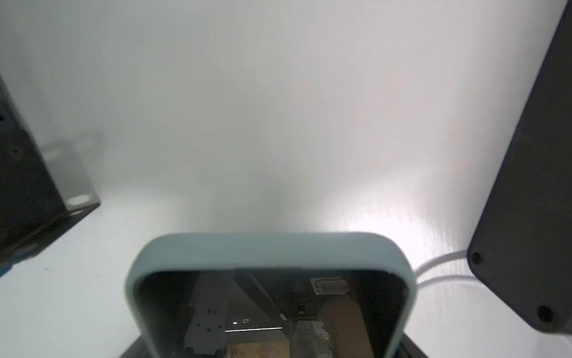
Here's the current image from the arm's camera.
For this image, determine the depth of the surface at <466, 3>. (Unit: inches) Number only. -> 4.4
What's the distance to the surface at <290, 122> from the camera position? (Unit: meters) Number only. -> 0.122
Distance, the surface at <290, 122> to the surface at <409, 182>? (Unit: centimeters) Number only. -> 6.3
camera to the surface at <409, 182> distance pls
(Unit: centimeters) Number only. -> 13.3
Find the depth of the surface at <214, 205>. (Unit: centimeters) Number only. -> 13.2
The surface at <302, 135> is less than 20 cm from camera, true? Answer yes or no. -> Yes
